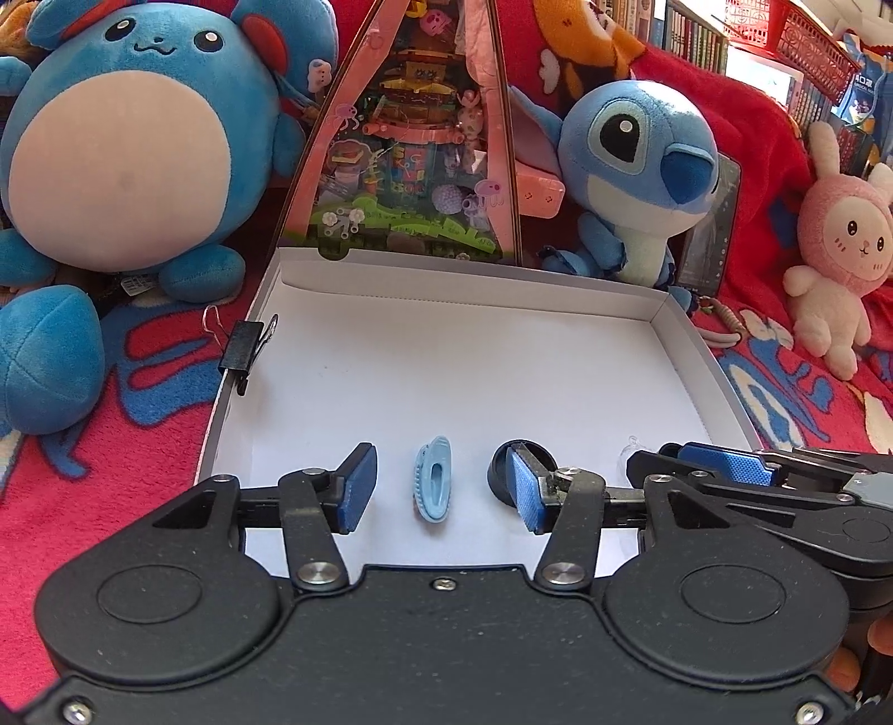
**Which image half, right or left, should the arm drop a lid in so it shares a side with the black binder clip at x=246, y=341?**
Left

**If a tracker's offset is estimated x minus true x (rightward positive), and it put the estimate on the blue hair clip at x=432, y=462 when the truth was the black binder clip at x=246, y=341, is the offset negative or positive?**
Positive

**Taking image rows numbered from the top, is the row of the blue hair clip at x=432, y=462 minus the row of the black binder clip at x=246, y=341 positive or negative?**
Positive

